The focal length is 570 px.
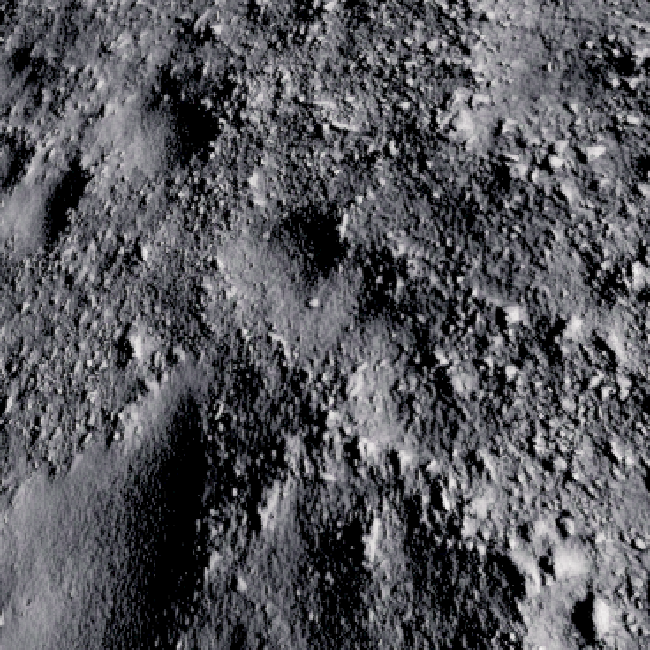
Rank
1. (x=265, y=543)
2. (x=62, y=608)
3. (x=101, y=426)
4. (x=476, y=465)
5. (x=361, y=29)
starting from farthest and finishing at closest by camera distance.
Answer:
(x=361, y=29)
(x=101, y=426)
(x=62, y=608)
(x=265, y=543)
(x=476, y=465)

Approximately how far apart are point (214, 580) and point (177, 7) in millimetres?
3924

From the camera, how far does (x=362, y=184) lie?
2625 millimetres

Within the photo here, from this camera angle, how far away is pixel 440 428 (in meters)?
2.04

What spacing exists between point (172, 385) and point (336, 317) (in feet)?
2.76

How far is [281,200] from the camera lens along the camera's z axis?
110 inches

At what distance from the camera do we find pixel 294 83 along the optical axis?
3.13 metres

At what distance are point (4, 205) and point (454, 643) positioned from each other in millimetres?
3892

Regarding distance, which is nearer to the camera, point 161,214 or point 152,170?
point 161,214

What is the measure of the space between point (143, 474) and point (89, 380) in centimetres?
66

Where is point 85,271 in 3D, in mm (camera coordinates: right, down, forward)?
(-1405, -322, 3207)

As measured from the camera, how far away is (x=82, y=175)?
365 centimetres

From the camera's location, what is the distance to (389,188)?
2.55 metres

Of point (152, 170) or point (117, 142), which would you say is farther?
point (117, 142)

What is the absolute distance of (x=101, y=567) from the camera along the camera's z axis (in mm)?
2358

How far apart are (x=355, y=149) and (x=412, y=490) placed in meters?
1.61

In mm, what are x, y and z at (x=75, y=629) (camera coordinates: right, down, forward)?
(-1006, 1208, 2292)

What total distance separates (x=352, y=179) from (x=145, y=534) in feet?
5.92

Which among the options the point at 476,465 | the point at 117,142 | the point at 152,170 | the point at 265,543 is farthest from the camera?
the point at 117,142

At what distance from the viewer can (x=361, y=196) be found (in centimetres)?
258

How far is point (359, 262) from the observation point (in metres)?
2.45

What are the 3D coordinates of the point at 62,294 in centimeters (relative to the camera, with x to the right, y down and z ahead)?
(-154, -19, 321)
